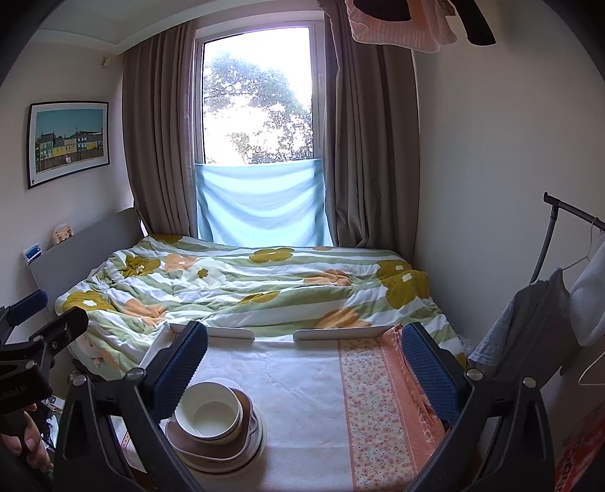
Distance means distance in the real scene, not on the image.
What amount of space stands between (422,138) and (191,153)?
1600 millimetres

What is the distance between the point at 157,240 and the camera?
1515 millimetres

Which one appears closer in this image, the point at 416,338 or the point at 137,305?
the point at 416,338

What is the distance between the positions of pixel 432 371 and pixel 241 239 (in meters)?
1.802

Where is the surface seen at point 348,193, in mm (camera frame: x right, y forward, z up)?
(291, 1452, 422)

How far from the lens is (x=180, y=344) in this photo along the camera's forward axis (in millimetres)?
90

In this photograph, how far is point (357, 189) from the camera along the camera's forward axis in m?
1.411

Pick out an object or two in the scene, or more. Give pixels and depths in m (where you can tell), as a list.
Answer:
- orange floral cloth strip [378,408]: 0.381 m
- clothes rack [553,222]

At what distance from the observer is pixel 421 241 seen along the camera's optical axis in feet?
4.505

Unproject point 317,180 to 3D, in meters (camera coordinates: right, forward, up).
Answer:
(0.099, 1.624, 0.566)

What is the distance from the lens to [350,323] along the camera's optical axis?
883 mm

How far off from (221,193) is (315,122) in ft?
2.881

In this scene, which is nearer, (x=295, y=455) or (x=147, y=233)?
(x=295, y=455)

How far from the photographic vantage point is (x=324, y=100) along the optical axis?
4.334 ft

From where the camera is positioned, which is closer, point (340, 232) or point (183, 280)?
point (183, 280)

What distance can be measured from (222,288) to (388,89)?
1557 millimetres

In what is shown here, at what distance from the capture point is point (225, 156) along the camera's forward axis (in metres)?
1.587

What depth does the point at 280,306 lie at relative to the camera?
0.907m
